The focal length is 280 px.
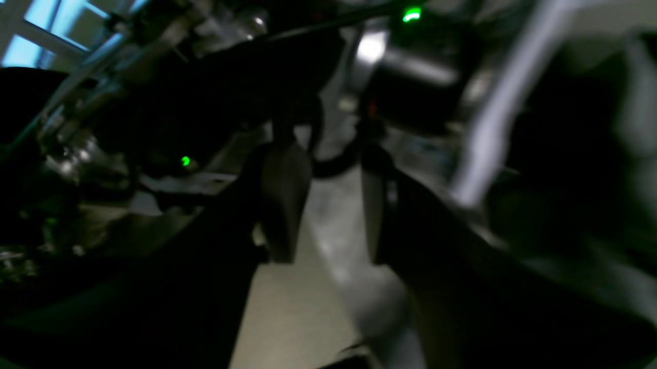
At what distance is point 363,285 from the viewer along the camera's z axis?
204mm

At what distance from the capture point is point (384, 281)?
0.650 ft

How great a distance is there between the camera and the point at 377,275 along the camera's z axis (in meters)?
0.201

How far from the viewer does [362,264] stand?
0.209 m

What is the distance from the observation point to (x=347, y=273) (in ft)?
0.699
